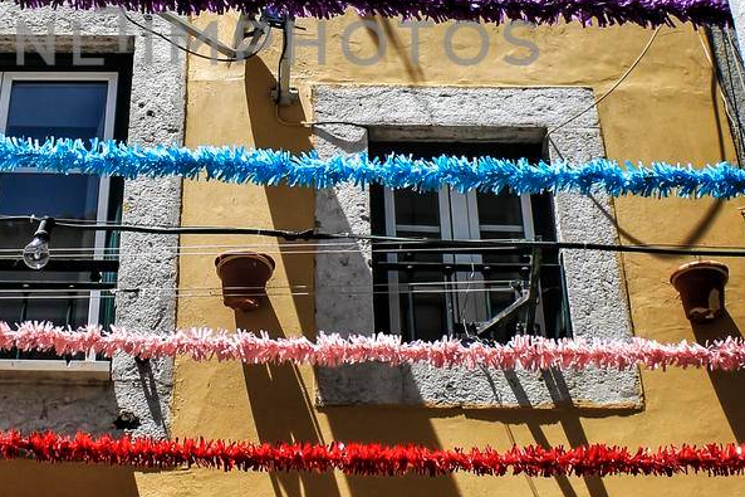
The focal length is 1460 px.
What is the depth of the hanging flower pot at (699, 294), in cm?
587.1
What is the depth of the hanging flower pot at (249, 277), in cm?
588.3
